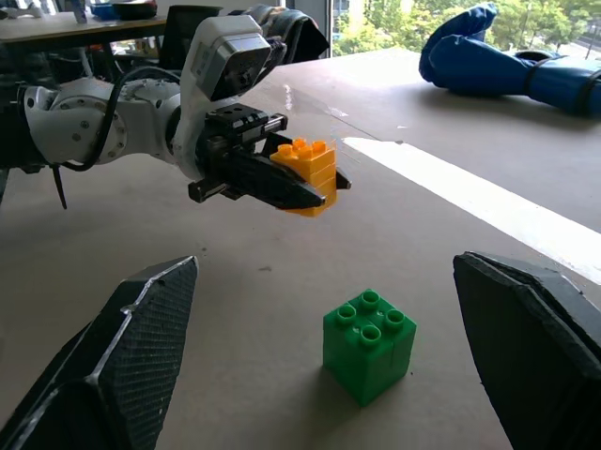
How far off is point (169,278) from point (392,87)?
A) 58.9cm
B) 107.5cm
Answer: A
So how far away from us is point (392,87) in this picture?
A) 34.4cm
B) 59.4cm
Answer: B
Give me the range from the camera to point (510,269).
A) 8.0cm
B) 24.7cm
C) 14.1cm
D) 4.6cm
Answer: A
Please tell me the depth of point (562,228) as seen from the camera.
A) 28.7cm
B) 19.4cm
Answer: A
